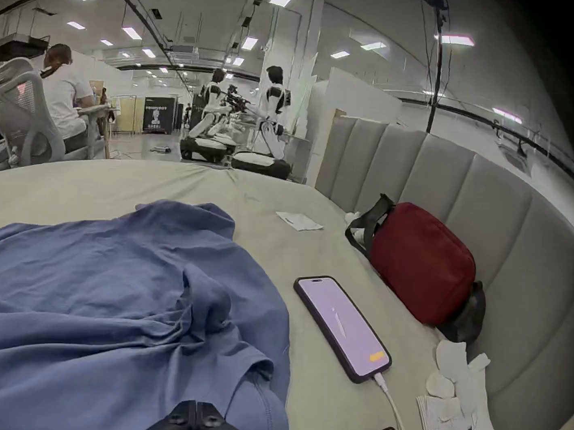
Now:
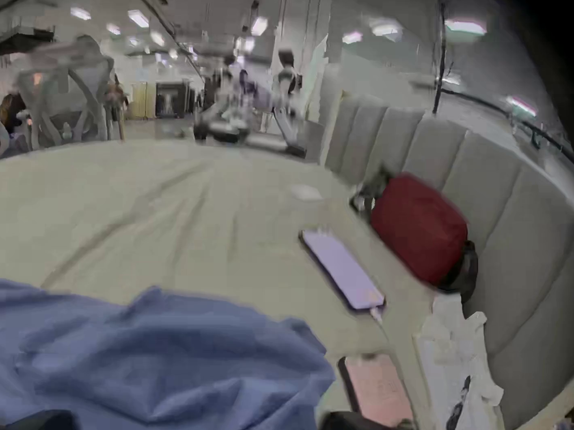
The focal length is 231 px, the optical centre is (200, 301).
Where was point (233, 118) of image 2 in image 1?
[220, 134]
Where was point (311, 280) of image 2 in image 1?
[311, 344]
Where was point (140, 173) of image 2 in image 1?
[116, 199]
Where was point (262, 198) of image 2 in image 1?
[252, 232]
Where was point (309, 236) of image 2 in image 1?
[306, 284]
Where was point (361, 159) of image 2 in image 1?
[356, 182]
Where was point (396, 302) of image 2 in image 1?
[400, 357]
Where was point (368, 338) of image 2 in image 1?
[372, 414]
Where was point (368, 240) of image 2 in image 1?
[368, 280]
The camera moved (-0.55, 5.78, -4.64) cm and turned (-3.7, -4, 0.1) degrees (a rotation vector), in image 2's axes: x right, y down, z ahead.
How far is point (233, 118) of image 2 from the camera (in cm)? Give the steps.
Match in image 1: (220, 134)
Lens distortion: too large to triangulate
Depth by eye ≈ 296.7 cm
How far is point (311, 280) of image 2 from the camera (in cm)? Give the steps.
Match in image 1: (311, 344)
Lens distortion: too large to triangulate
Depth by eye ≈ 26.6 cm
